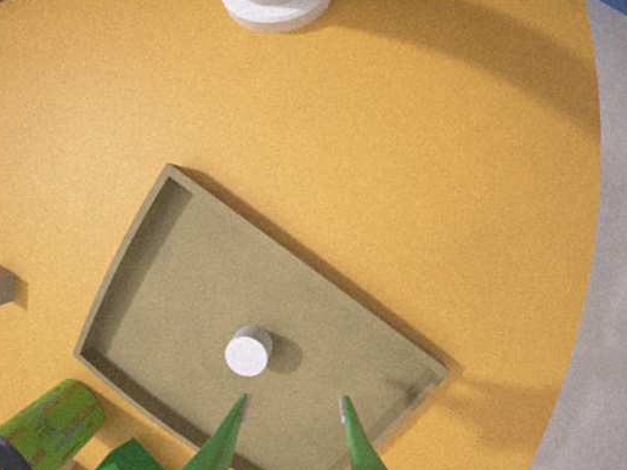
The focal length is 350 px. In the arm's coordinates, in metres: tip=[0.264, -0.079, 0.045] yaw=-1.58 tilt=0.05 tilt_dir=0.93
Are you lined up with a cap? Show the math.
Cap: at (249, 351)
Going straight down, the gripper lands at: (306, 337)
Error right in the image: about -0.040 m
Error up in the image: about -0.002 m
Image right, in the arm's axes = (cos(yaw), sin(yaw)) = (cos(-1.58), sin(-1.58)) = (-0.009, -1.000)
Image up, in the arm's axes = (-sin(yaw), cos(yaw)) = (1.000, -0.009)
Move = error right * image right + error up * image up = -0.040 * (-0.009, -1.000) + (-0.002) * (1.000, -0.009) = (-0.002, 0.040) m
New position = tip + move = (0.264, -0.079) + (-0.002, 0.040) = (0.262, -0.039) m
Length of the move = sqrt((-0.002)^2 + 0.040^2) = 0.040 m
Lined up (within 0.02 m)? 0.040 >= 0.02, so no
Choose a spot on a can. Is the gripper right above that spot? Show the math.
Can: at (45, 436)
Going straight down, the gripper lands at: (306, 337)
Error right in the image: about -0.216 m
Error up in the image: about -0.076 m
Image right, in the arm's axes = (cos(yaw), sin(yaw)) = (cos(-1.58), sin(-1.58)) = (-0.009, -1.000)
Image up, in the arm's axes = (-sin(yaw), cos(yaw)) = (1.000, -0.009)
Move = error right * image right + error up * image up = -0.216 * (-0.009, -1.000) + (-0.076) * (1.000, -0.009) = (-0.074, 0.217) m
New position = tip + move = (0.264, -0.079) + (-0.074, 0.217) = (0.190, 0.138) m
Length of the move = sqrt((-0.074)^2 + 0.217^2) = 0.229 m
Lined up (within 0.02 m)? 0.229 >= 0.02, so no
